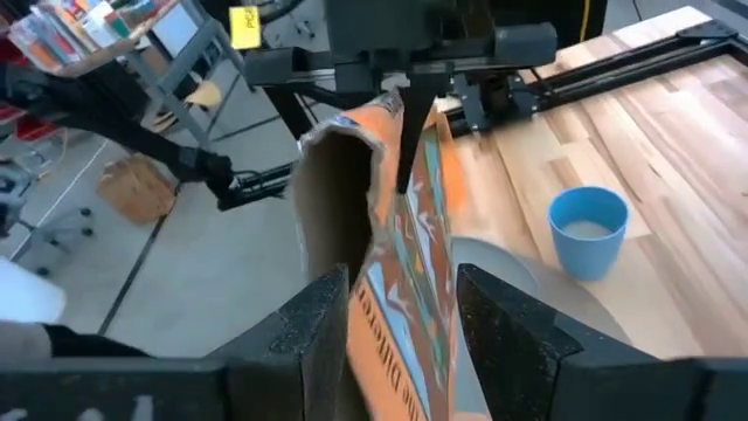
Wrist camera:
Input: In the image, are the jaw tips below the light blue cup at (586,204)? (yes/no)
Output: Yes.
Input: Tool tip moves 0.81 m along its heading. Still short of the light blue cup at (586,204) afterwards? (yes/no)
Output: No.
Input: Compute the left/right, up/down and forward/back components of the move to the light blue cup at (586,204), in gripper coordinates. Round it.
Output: The hand-frame displacement from the fingertips to the light blue cup at (586,204) is 0.25 m to the right, 0.09 m down and 0.33 m forward.
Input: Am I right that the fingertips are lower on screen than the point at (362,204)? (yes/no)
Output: Yes.
